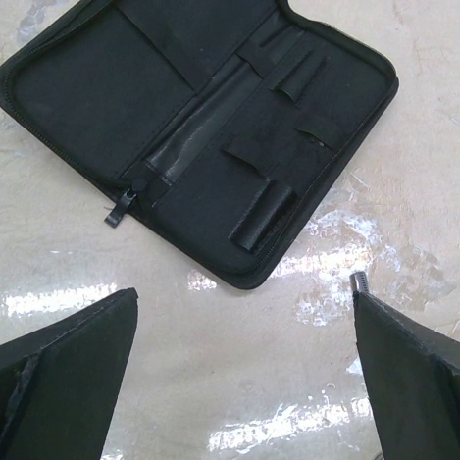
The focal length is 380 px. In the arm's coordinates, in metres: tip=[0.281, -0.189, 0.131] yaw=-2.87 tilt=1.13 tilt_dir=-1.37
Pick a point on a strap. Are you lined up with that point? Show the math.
Strap: at (251, 53)
Going straight down, the gripper lands at: (223, 321)
Gap right in the image ≈ 0.014 m
Gap up in the image ≈ 0.206 m
Image right, in the arm's axes = (cos(yaw), sin(yaw)) = (cos(-2.87), sin(-2.87)) = (-0.963, -0.268)
Image up, in the arm's axes = (-sin(yaw), cos(yaw)) = (0.268, -0.963)
Move = gap right × image right + gap up × image up = 0.014 × (-0.963, -0.268) + 0.206 × (0.268, -0.963) = (0.042, -0.202) m
Target = tip + move = (0.281, -0.189) + (0.042, -0.202) = (0.323, -0.391) m
Distance to move = √(0.042² + (-0.202)²) = 0.206 m
Lined up (within 0.02 m)? 0.206 ≥ 0.02, so no
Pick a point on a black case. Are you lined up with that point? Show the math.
Black case: at (214, 115)
Going straight down, the gripper lands at: (223, 321)
Gap right in the image ≈ -0.013 m
Gap up in the image ≈ 0.148 m
Image right, in the arm's axes = (cos(yaw), sin(yaw)) = (cos(-2.87), sin(-2.87)) = (-0.963, -0.268)
Image up, in the arm's axes = (-sin(yaw), cos(yaw)) = (0.268, -0.963)
Move = gap right × image right + gap up × image up = -0.013 × (-0.963, -0.268) + 0.148 × (0.268, -0.963) = (0.052, -0.139) m
Target = tip + move = (0.281, -0.189) + (0.052, -0.139) = (0.333, -0.328) m
Distance to move = √(0.052² + (-0.139)²) = 0.148 m
Lined up (within 0.02 m)? 0.148 ≥ 0.02, so no
